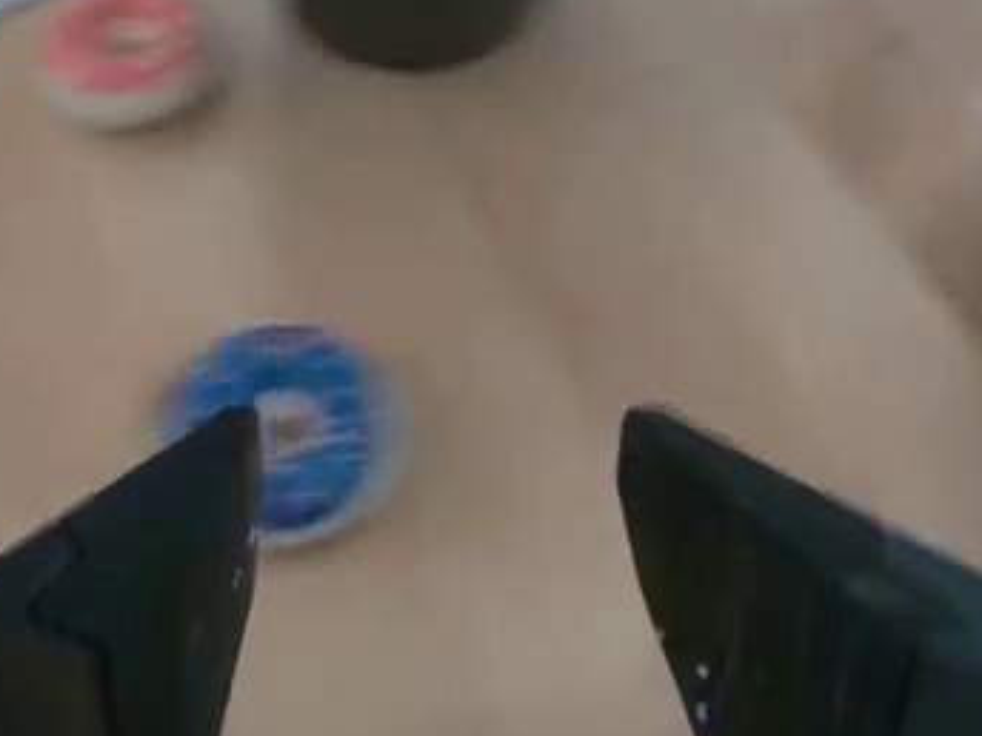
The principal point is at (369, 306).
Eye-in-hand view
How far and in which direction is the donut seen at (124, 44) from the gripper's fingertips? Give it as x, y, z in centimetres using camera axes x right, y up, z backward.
[-8.1, 9.3, -16.0]
